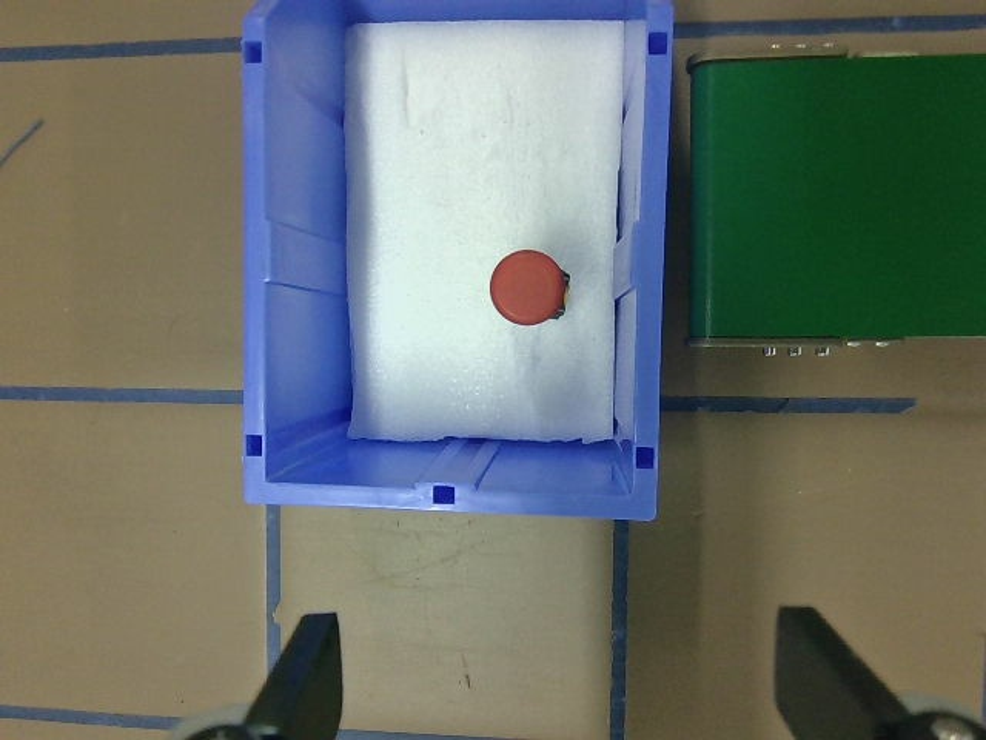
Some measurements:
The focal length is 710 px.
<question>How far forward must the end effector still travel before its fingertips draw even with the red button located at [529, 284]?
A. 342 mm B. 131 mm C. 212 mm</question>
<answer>C</answer>
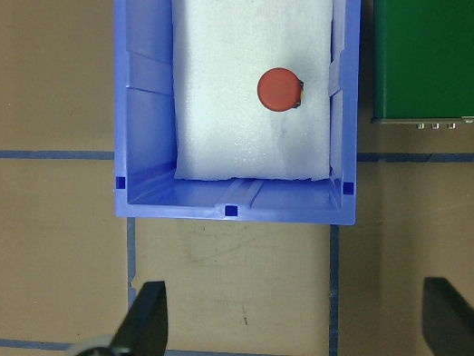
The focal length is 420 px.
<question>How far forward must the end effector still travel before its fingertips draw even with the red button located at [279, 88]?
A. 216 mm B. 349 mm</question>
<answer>A</answer>
